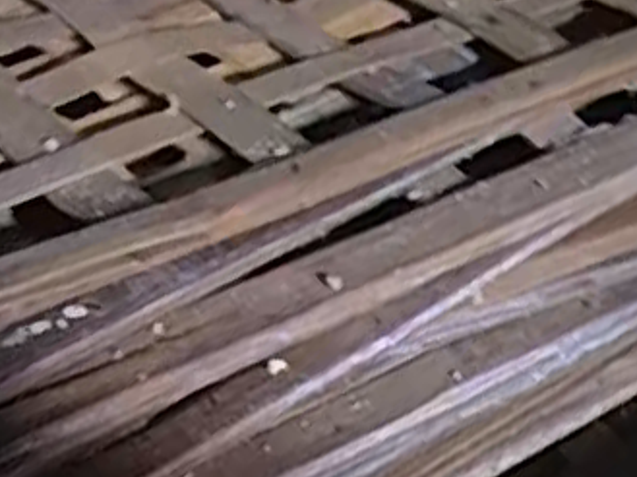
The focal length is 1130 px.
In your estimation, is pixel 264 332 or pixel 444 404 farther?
pixel 444 404

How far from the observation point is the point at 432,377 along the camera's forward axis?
21.29 inches

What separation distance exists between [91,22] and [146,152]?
4.19 inches

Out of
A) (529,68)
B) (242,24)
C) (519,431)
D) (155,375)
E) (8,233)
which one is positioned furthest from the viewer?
(519,431)

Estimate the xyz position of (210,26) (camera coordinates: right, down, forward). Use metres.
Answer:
(-0.052, -0.101, 0.534)

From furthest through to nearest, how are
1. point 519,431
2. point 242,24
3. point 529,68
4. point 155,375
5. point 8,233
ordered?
1. point 519,431
2. point 242,24
3. point 529,68
4. point 8,233
5. point 155,375

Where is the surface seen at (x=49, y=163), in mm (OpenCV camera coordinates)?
(-105, -29, 442)

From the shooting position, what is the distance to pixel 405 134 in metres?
0.447

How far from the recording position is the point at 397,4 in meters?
0.556

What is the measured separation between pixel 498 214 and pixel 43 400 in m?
0.191

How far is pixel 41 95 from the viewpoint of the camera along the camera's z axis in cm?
48.5

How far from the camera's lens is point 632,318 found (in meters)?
0.602

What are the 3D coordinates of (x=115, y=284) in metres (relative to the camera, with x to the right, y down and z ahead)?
(-0.069, 0.015, 0.387)

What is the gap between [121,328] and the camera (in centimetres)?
39.0

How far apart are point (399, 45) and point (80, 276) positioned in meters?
0.200

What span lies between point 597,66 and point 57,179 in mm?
239

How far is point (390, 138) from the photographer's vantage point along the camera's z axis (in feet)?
1.458

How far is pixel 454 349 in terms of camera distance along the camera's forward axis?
551 mm

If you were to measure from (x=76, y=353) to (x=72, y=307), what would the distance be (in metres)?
0.016

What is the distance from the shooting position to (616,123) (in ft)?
1.671

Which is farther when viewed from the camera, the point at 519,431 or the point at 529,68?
the point at 519,431

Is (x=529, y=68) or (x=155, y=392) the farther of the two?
(x=529, y=68)

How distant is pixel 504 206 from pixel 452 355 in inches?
4.44
